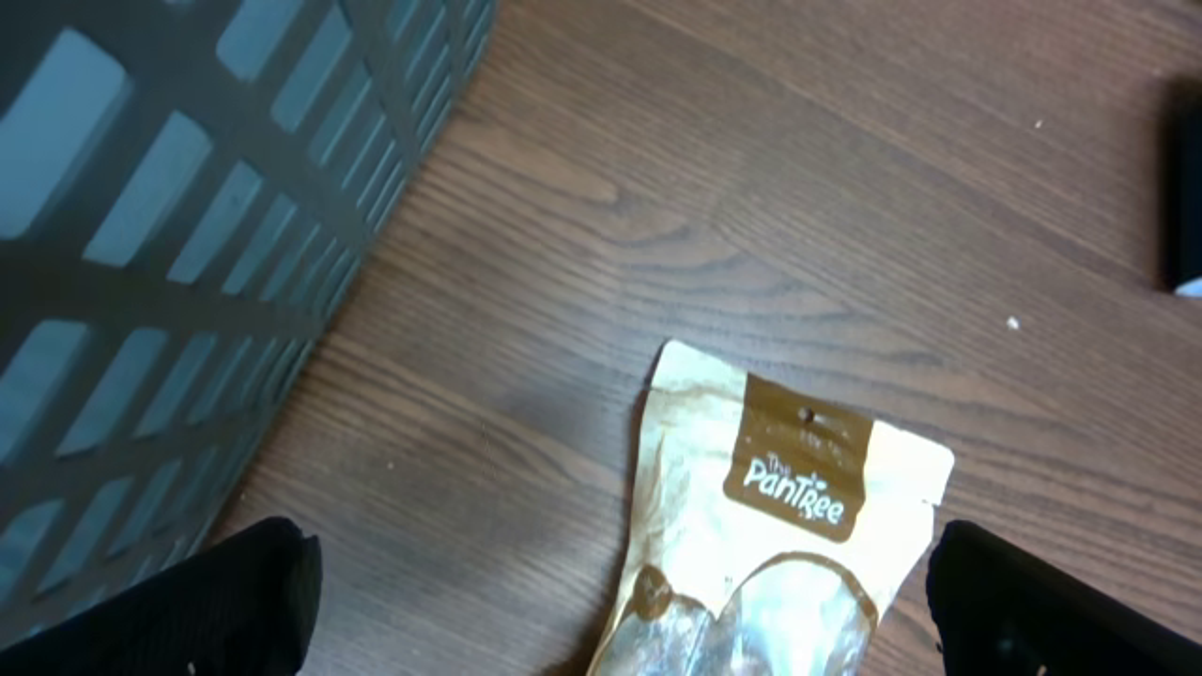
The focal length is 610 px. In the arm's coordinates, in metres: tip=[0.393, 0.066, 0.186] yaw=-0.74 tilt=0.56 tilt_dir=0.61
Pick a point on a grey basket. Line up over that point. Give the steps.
Grey basket: pixel (222, 122)
Where the gripper would land: (546, 447)
Gap right in the image ≈ -0.069 m
Gap up in the image ≈ 0.075 m
Image right, in the arm's axes = (cos(yaw), sin(yaw)) = (cos(-0.74), sin(-0.74)) = (0.738, -0.674)
Image up, in the arm's axes = (-sin(yaw), cos(yaw)) = (0.674, 0.738)
Move = gap right * image right + gap up * image up = -0.069 * (0.738, -0.674) + 0.075 * (0.674, 0.738) = (0.000, 0.102) m
New position = tip + move = (0.393, 0.066) + (0.000, 0.102) = (0.393, 0.168) m
Length of the move = sqrt(0.000^2 + 0.102^2) = 0.102 m
Lined up to begin with (within 0.02 m)? 0.102 >= 0.02, so no
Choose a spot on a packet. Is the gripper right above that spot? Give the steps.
Packet: pixel (791, 489)
Where the gripper would land: (546, 447)
Gap right in the image ≈ 0.110 m
Gap up in the image ≈ -0.017 m
Image right, in the arm's axes = (cos(yaw), sin(yaw)) = (cos(-0.74), sin(-0.74)) = (0.738, -0.674)
Image up, in the arm's axes = (-sin(yaw), cos(yaw)) = (0.674, 0.738)
Move = gap right * image right + gap up * image up = 0.110 * (0.738, -0.674) + (-0.017) * (0.674, 0.738) = (0.070, -0.087) m
New position = tip + move = (0.393, 0.066) + (0.070, -0.087) = (0.463, -0.021) m
Length of the move = sqrt(0.070^2 + (-0.087)^2) = 0.112 m
Lined up (within 0.02 m)? 0.112 >= 0.02, so no
